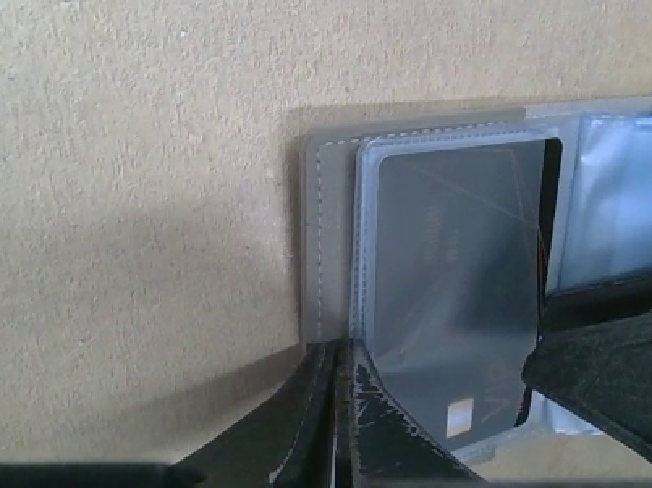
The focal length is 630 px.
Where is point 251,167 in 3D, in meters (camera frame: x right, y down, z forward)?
(-0.015, -0.016, 0.134)

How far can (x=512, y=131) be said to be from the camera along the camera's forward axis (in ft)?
0.491

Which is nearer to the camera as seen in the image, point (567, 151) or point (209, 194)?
point (209, 194)

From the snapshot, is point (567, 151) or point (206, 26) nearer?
point (206, 26)

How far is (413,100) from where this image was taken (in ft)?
0.469

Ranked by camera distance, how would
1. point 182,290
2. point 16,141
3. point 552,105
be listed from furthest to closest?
point 552,105, point 182,290, point 16,141

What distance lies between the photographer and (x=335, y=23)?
13.1 cm

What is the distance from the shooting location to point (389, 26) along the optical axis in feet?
0.444

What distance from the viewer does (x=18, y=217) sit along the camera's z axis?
4.74 inches

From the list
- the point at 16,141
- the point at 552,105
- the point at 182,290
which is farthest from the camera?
the point at 552,105

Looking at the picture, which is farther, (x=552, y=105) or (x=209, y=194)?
(x=552, y=105)

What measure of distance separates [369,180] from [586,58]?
0.069 m

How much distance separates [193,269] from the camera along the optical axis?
0.136 meters

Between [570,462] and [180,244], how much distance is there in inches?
6.05

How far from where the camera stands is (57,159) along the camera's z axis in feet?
0.393

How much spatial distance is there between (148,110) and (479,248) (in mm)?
84

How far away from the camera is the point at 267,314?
0.146 m

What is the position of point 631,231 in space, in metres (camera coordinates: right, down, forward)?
(0.082, -0.003, 0.164)

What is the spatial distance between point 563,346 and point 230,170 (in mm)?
83

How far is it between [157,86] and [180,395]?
6.8cm

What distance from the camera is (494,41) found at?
14.6 cm

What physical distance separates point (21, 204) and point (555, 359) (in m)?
0.115

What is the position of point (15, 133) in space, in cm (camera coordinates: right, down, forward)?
(-5.5, -2.0, 11.6)
